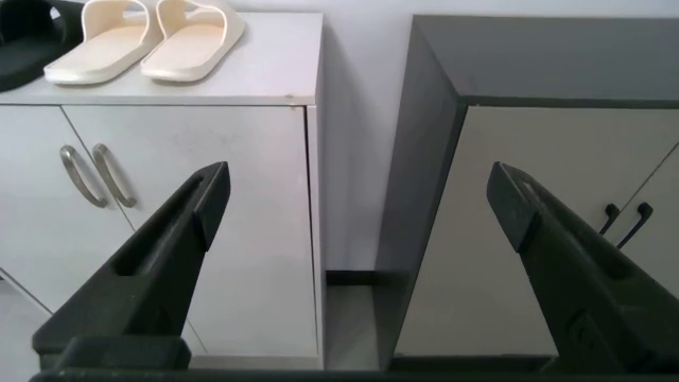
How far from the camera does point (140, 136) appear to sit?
38.2cm

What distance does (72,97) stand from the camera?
1.144 feet

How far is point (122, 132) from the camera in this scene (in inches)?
14.89

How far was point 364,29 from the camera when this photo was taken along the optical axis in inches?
23.07

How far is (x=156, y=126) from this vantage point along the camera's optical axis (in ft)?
1.233

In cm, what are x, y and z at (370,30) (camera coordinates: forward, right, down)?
(58.8, 5.5, -27.2)

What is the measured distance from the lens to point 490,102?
36.3 centimetres

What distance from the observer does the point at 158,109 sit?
14.35 inches

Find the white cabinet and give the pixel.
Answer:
(244, 169)

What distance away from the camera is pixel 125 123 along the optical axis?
0.372 m

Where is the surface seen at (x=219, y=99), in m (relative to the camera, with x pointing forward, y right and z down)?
(0.357, -0.123, -0.094)
